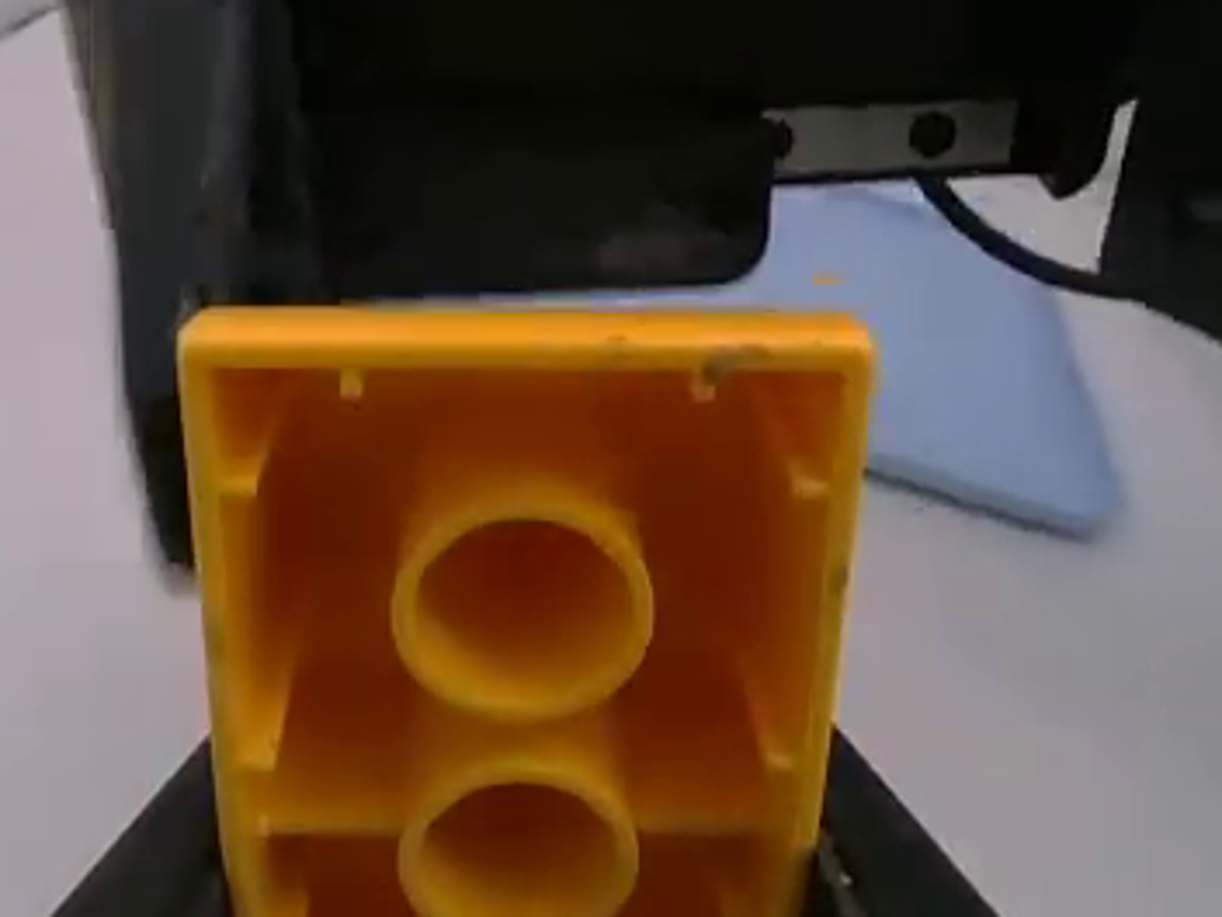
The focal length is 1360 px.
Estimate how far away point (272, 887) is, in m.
0.073
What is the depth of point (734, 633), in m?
0.075
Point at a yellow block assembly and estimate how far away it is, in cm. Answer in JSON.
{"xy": [522, 554], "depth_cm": 7.5}
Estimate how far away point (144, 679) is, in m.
0.373
